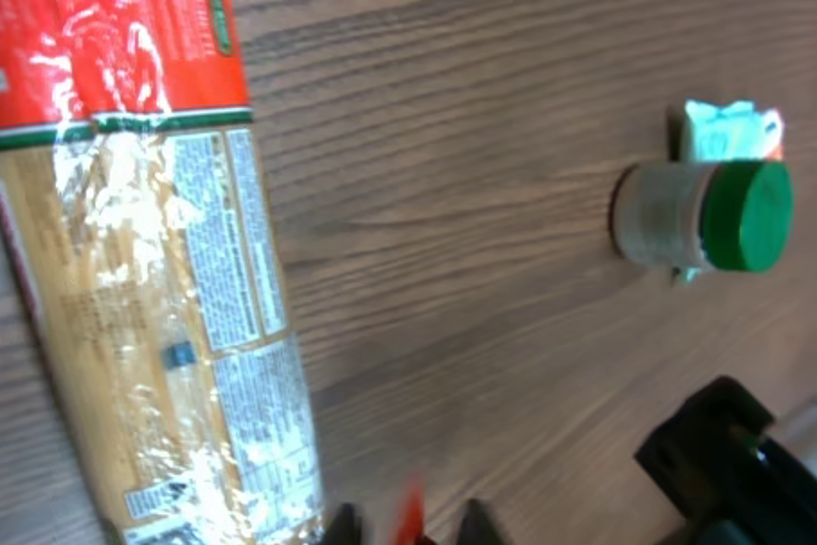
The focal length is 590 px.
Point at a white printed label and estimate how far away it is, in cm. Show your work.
Pixel: (260, 240)
Opposite edges: (239, 130), (276, 332)
Apparent span = √((276 - 239)² + (332 - 130)²) = 205 px
Real span ≈ 7.2 cm
Distance = focal length · real span / apparent span = 590 · 7.2 / 205 = 20.7 cm
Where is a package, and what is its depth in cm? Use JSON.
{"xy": [99, 83], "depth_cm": 17.0}
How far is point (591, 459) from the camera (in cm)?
42.1
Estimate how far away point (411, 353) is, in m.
0.30
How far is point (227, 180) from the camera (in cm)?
19.7
